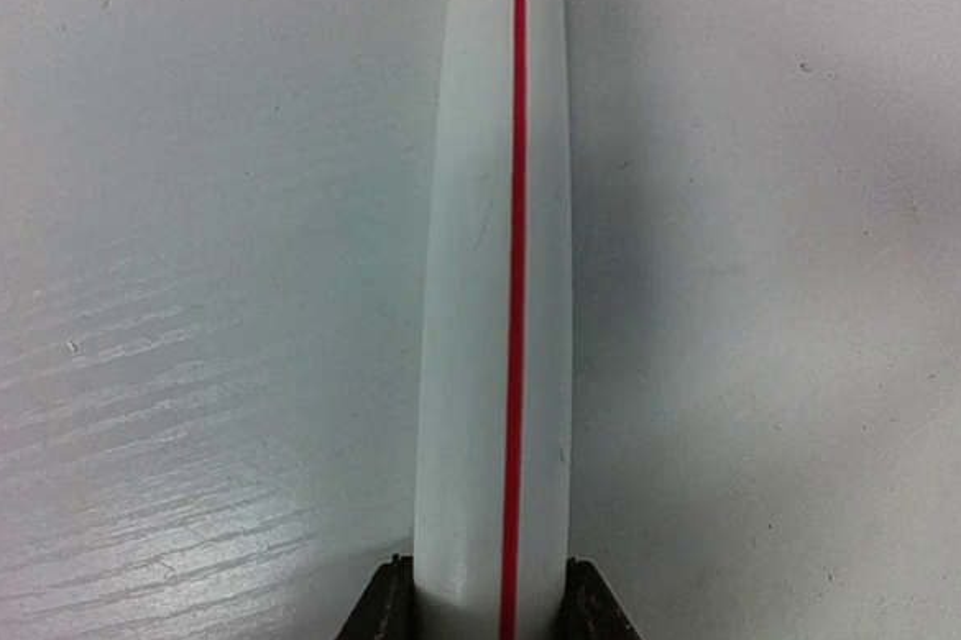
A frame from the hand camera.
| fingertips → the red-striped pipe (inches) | 1.9 |
